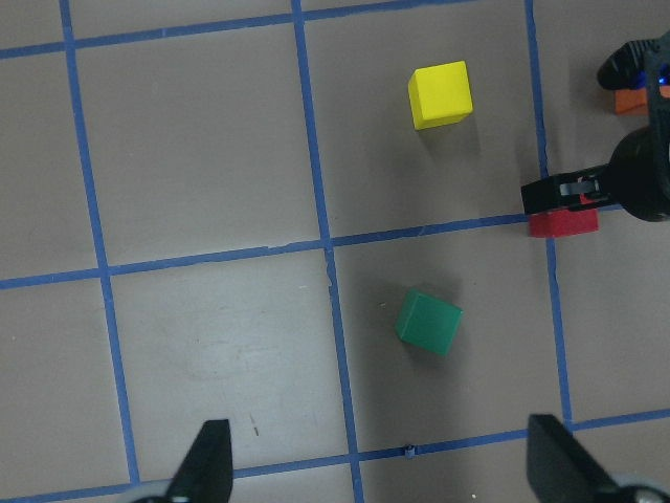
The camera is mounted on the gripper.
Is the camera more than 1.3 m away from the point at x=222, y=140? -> No
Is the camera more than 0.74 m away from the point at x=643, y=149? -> No
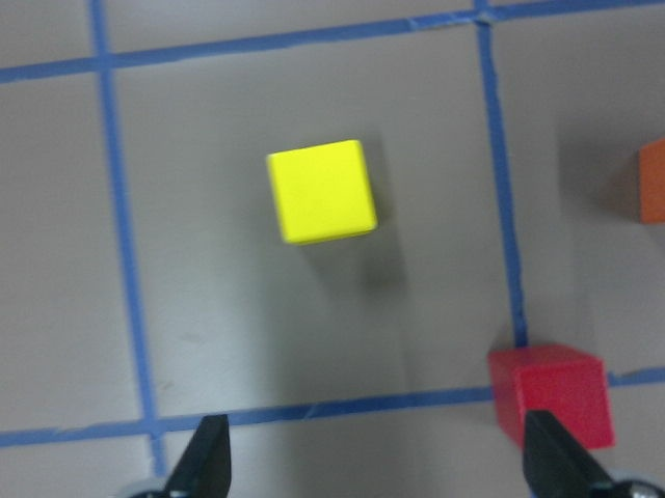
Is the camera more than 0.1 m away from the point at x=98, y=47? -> Yes
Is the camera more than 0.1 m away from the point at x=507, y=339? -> Yes
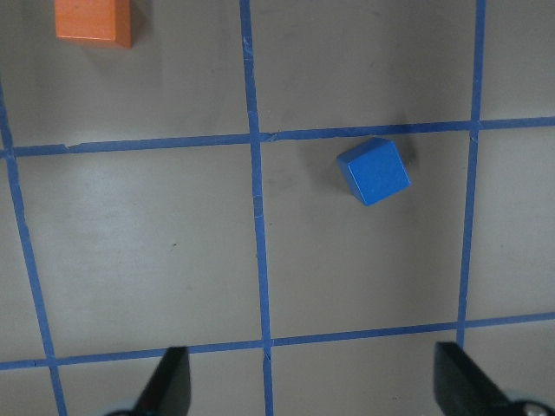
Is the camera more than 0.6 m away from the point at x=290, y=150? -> No
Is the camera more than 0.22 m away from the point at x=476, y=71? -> Yes
